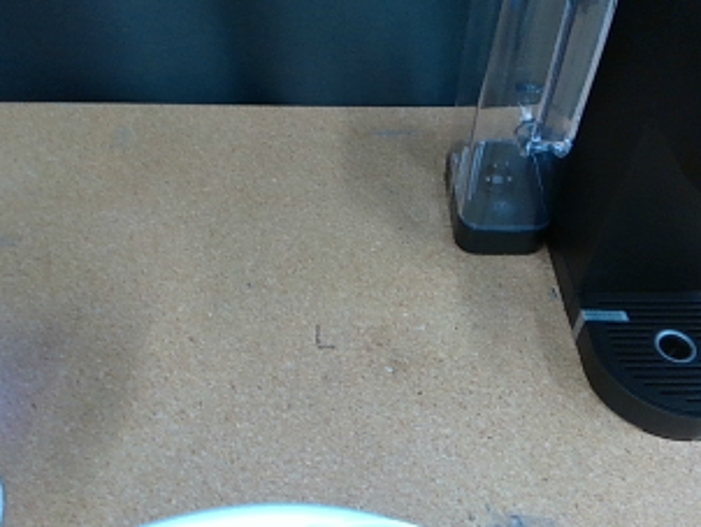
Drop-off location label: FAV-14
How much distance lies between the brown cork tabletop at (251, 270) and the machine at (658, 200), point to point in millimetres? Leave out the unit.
309
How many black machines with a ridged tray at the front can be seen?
There is one black machine with a ridged tray.
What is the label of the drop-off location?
The drop-off location is labelled FAV-14.
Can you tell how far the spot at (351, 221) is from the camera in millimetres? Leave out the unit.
624
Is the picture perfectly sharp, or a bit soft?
The picture is a bit soft and lacks fine detail.
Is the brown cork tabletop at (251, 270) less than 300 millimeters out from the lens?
No
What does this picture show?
A speckled brown tabletop with a black machine and its clear tank on the right, a dark backdrop behind, and the edge of something white at the bottom.
